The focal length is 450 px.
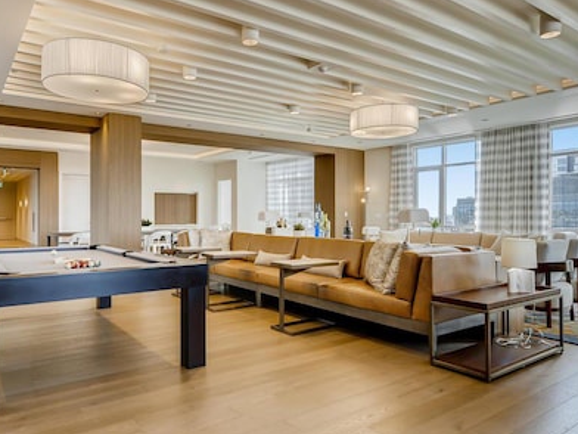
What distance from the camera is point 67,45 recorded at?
11.6ft

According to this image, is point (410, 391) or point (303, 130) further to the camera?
point (303, 130)

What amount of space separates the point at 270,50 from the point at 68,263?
3355 mm

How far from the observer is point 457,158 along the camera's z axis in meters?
10.9

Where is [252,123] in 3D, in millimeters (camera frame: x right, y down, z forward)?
(-749, -1871, 8852)

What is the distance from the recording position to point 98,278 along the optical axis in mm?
3006

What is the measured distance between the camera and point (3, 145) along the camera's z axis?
10.7 metres

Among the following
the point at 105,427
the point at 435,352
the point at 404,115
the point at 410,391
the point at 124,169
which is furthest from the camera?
the point at 124,169

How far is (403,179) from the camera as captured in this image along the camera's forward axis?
11646 mm

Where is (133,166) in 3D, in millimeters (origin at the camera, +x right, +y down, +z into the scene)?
(-2718, -887, 7494)

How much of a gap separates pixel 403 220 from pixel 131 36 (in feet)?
19.9

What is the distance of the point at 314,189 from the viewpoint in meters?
12.5

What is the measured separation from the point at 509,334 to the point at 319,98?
438cm

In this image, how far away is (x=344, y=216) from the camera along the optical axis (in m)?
11.9

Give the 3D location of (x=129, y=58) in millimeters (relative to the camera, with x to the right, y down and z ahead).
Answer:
(-1403, -1386, 3755)

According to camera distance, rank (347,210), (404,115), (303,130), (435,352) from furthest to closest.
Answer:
(347,210)
(303,130)
(404,115)
(435,352)

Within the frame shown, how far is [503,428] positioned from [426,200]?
9249 millimetres

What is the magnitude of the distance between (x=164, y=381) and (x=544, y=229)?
851 centimetres

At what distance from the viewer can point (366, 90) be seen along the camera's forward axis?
698 cm

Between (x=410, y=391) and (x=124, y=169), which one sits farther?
(x=124, y=169)

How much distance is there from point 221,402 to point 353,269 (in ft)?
9.73

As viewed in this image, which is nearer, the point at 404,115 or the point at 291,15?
the point at 291,15

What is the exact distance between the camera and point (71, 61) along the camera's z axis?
3507mm
